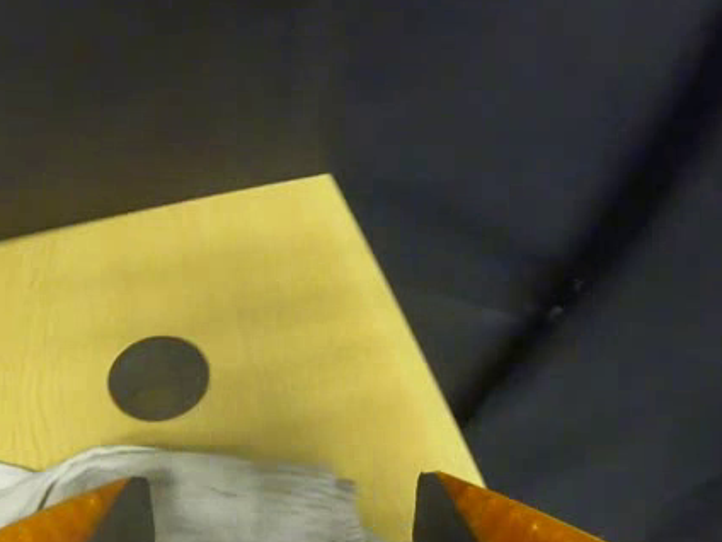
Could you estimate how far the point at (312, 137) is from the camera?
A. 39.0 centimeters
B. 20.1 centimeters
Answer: A
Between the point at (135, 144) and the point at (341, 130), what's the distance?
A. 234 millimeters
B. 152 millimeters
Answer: B
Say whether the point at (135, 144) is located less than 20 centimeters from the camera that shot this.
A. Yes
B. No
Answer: B
